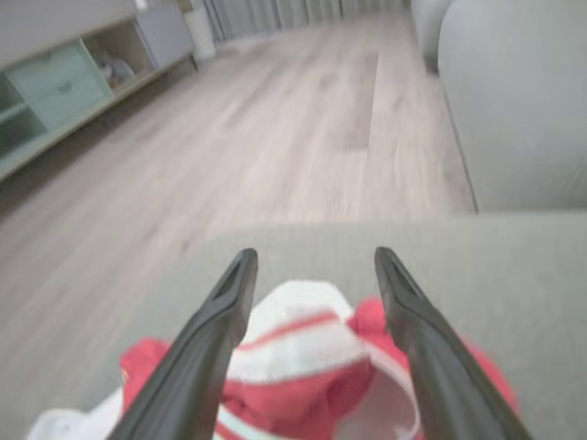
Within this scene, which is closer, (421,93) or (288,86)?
(421,93)

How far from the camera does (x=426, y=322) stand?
2.80 inches

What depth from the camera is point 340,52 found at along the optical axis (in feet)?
6.583

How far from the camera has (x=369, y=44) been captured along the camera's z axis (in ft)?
6.579

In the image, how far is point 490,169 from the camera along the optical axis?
48.8 cm

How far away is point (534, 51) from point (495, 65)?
0.067 meters

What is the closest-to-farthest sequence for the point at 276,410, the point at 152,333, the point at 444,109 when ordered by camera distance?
the point at 276,410
the point at 152,333
the point at 444,109

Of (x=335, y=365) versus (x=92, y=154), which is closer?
(x=335, y=365)

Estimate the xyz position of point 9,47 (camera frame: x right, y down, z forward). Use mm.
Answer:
(-1484, -905, 1607)

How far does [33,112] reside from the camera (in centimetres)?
143.1

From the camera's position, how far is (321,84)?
5.345ft

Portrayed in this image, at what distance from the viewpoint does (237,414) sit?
0.111 m

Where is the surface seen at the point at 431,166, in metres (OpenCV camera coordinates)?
(0.421, -0.164, 0.889)

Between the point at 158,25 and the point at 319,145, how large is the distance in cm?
174.7

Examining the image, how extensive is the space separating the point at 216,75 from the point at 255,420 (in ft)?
8.269

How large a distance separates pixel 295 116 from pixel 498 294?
134.2 cm

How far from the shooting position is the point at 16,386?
2.227 ft

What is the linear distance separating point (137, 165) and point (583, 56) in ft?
4.940

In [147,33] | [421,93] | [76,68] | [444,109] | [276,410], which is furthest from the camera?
[147,33]

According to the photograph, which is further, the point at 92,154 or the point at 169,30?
the point at 169,30

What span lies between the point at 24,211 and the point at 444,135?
1744mm

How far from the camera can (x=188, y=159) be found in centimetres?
132.4

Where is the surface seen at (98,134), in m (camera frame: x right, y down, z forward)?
(-1.187, -0.525, 1.906)
